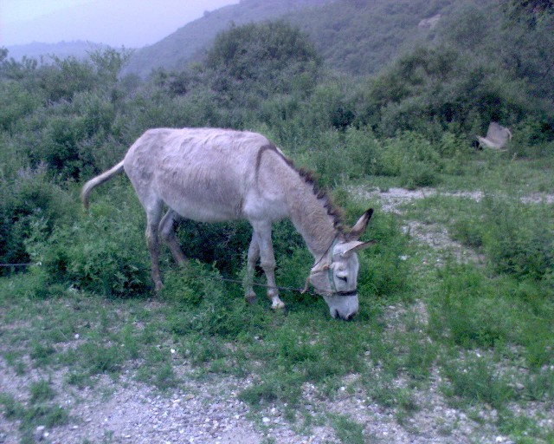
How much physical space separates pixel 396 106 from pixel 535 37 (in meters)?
5.39

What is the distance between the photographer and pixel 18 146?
10.4 metres

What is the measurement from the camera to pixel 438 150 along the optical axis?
11.9m

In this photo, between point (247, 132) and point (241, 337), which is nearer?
point (241, 337)

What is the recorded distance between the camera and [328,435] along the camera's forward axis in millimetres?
3631

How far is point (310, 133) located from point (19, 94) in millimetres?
7190

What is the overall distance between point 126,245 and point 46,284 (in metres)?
1.01

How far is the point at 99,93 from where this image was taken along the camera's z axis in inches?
511

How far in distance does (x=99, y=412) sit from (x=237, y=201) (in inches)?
99.2

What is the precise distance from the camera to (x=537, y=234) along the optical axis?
596 cm

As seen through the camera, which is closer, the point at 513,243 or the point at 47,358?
the point at 47,358

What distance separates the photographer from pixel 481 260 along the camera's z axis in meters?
6.46

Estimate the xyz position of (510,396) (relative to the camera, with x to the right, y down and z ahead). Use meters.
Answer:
(1.70, 1.27, 3.88)

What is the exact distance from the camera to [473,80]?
43.8 ft

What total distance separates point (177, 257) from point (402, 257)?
2.79m

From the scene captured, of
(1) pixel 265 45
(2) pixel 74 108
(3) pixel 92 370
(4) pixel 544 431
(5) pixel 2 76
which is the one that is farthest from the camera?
(1) pixel 265 45

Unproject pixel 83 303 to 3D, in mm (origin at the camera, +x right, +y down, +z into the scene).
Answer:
(-2120, 896, 5812)

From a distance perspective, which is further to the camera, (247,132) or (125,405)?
(247,132)

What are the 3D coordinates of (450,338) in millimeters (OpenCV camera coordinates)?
(1548, 1038, 4730)

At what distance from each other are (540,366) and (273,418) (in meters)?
2.18

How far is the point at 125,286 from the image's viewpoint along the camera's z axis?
6.18 m

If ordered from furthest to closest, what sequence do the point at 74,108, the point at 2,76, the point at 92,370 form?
the point at 2,76
the point at 74,108
the point at 92,370

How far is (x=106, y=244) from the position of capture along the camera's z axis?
6219 millimetres
